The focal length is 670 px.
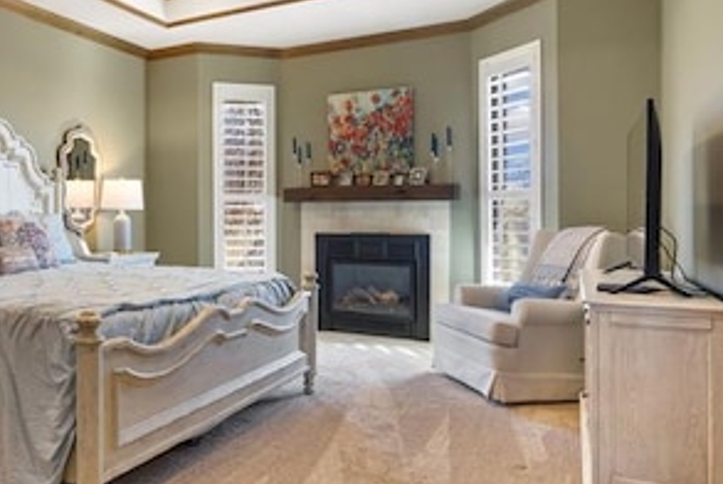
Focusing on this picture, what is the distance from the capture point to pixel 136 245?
6.18 meters

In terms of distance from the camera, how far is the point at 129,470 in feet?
8.66

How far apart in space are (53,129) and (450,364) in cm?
354

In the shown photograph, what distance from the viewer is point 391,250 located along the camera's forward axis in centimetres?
635

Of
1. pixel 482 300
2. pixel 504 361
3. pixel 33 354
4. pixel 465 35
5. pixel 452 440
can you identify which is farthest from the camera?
pixel 465 35

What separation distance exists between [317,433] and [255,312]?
69 centimetres

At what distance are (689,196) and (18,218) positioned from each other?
12.9 feet

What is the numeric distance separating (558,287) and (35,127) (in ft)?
13.0

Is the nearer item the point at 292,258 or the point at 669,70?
the point at 669,70

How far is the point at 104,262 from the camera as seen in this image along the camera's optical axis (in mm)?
4852

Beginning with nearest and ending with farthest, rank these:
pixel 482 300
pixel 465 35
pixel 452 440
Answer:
pixel 452 440 < pixel 482 300 < pixel 465 35

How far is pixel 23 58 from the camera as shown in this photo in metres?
4.71

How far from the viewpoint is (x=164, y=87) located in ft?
20.7

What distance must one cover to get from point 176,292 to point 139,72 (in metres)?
3.90

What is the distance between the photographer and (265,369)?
3.68m

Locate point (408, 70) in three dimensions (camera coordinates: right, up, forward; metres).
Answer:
(0.36, 1.57, 6.32)

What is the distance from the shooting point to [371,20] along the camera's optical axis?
585 centimetres

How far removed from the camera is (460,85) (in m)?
6.19

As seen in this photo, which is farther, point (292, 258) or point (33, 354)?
point (292, 258)

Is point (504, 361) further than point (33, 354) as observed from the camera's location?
Yes

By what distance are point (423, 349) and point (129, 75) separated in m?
3.66

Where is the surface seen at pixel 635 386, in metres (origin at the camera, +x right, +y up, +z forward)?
(0.90, -0.50, 2.66)

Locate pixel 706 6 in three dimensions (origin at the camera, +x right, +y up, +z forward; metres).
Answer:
(1.42, 1.03, 3.33)
